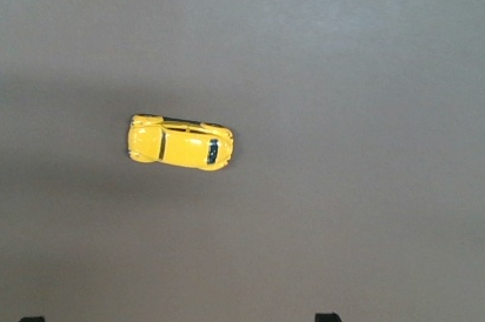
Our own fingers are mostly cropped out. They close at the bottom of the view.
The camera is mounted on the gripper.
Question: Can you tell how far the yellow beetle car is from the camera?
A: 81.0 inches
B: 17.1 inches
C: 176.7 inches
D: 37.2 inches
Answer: B

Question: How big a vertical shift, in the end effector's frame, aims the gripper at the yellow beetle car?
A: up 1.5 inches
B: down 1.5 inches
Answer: A

